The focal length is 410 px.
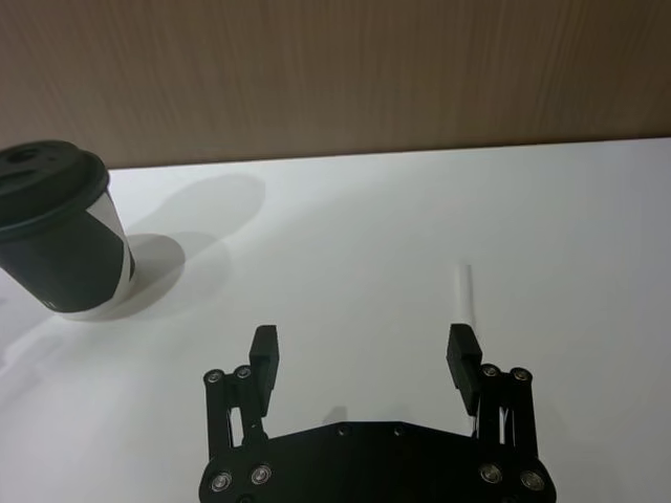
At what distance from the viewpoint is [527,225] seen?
1.205 ft

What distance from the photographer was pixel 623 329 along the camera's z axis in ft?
0.93

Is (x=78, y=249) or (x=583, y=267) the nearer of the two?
(x=78, y=249)

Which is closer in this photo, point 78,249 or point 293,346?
point 78,249

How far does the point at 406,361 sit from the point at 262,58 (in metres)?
0.29

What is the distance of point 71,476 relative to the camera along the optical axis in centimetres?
22.8

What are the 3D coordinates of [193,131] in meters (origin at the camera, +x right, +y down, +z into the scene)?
(-0.148, -0.123, 0.421)

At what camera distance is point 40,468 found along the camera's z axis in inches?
9.13

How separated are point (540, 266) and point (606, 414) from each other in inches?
4.87

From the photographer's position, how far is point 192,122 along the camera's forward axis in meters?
0.41

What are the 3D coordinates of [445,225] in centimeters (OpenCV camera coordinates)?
(9.8, -2.3, 37.4)

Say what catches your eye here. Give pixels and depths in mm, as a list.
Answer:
- straw (462, 290): 316 mm

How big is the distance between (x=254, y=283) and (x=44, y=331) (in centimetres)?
15.8

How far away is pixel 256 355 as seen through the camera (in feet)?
0.51

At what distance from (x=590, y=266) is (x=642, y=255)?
4.7cm

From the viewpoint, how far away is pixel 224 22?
35.1 centimetres

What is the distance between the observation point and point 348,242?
1.187 feet

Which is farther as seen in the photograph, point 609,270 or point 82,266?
point 609,270
